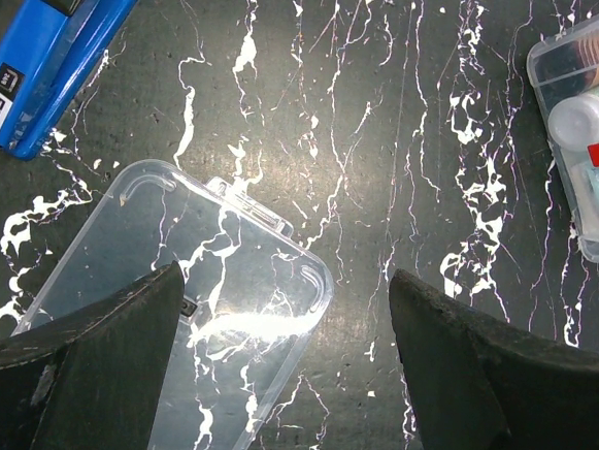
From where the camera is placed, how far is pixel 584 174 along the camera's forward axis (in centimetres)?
35.0

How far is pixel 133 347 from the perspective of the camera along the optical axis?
10.3cm

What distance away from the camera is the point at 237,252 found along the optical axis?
0.289 meters

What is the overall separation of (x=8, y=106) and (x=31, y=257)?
9.5cm

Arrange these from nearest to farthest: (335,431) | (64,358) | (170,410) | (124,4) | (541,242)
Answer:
1. (64,358)
2. (124,4)
3. (170,410)
4. (335,431)
5. (541,242)

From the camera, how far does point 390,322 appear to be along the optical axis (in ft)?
1.069

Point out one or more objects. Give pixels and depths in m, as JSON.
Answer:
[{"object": "removed lid", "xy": [203, 244], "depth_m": 0.282}]

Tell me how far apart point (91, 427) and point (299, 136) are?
0.809 feet

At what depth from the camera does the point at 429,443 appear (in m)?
0.107

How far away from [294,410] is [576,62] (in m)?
0.346

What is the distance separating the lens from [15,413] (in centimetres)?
5.9

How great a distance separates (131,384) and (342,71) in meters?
0.270

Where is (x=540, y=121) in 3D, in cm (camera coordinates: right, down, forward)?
(21.5, -9.2, 36.2)

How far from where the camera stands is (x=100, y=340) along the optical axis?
0.085 m

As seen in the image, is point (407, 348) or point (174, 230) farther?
point (174, 230)

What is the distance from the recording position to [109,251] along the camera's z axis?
26.5 centimetres

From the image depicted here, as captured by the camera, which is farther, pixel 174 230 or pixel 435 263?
pixel 435 263

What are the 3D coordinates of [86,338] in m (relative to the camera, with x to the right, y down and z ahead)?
(-0.044, 0.023, 0.081)
